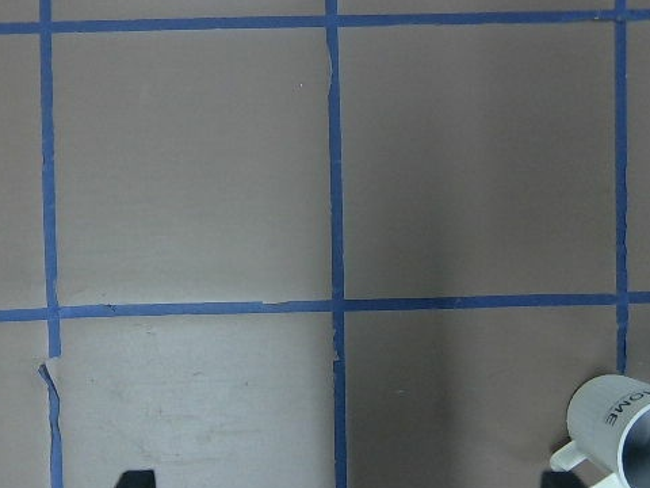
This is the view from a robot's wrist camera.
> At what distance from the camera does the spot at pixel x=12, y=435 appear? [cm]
The depth is 51.7 centimeters.
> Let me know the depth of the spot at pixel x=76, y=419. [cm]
That's 52.0 centimeters.
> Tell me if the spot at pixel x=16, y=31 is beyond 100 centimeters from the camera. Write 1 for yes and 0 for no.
0
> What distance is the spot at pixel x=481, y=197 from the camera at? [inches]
Somewhere near 21.1 inches.
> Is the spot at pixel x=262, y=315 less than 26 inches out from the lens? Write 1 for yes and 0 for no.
1
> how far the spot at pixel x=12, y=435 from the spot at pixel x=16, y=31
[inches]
About 13.4 inches apart.
